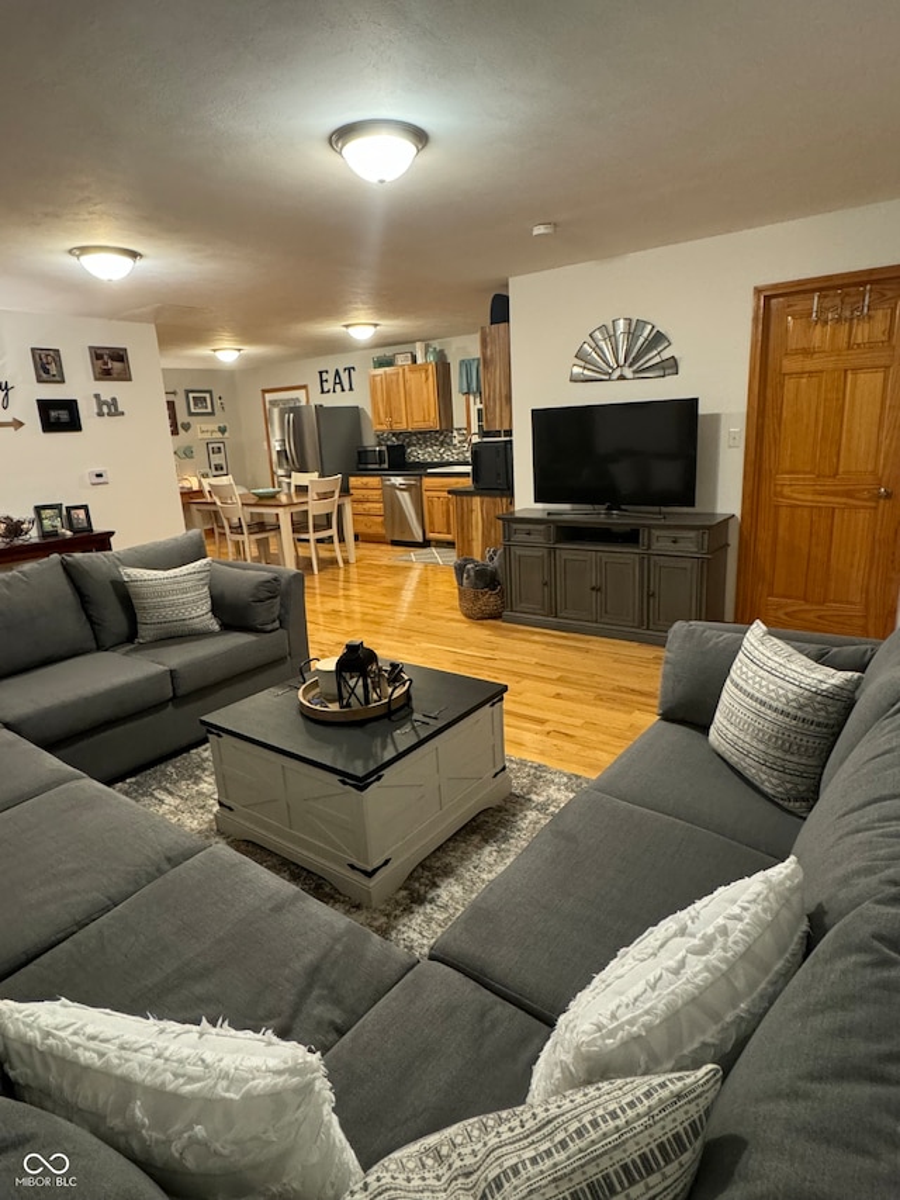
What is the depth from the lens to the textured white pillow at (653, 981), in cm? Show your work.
Edge pixels: (526, 1098), (813, 906)
Physical span across the view ≈ 41.7 cm
Span in pixels = √((813 - 526)² + (1098 - 906)²) = 345 px
Focal length ≈ 680 px
Distance = focal length × physical span / span in pixels = 680 × 41.7 / 345 = 82.2 cm
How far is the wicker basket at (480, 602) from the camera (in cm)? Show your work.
Edge pixels: (458, 604), (503, 604)
Physical span across the view ≈ 33.3 cm
Span in pixels = 503 - 458 = 45 px
Distance = focal length × physical span / span in pixels = 680 × 33.3 / 45 = 503.2 cm
